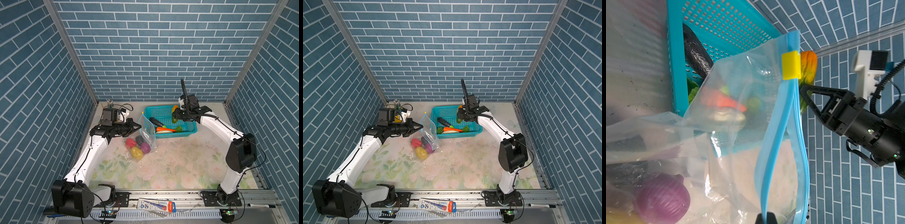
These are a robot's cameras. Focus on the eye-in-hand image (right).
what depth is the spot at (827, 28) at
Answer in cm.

66.4 centimetres

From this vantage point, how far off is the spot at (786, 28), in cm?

66.4 centimetres

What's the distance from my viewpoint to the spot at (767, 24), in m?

0.366 metres

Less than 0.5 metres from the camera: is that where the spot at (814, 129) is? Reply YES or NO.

NO

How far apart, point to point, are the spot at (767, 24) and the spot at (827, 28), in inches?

17.0 inches

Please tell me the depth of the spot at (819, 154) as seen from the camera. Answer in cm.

77.2 centimetres

